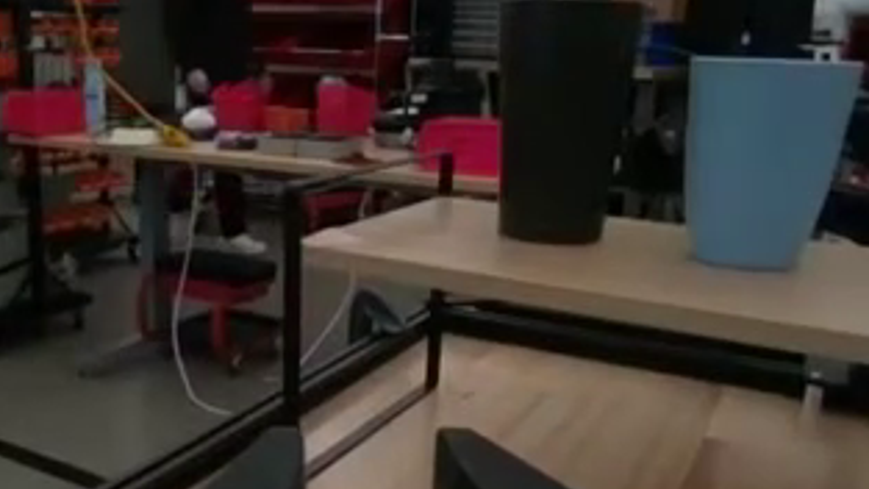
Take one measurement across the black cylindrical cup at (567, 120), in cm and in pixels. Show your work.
Real span: about 6.4 cm
Edges: (503, 120), (626, 120)
Span in the image = 626 - 503 = 123 px
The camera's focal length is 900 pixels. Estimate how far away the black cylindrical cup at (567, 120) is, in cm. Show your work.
Distance = focal length * real span / span in the image = 900 * 6.4 / 123 = 46.8 cm
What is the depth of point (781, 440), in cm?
61.3
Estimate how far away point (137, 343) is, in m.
3.036
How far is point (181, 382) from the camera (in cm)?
288.0
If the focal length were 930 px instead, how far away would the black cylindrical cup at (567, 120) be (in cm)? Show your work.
Distance = focal length * real span / span in the image = 930 * 6.4 / 123 = 48.4 cm
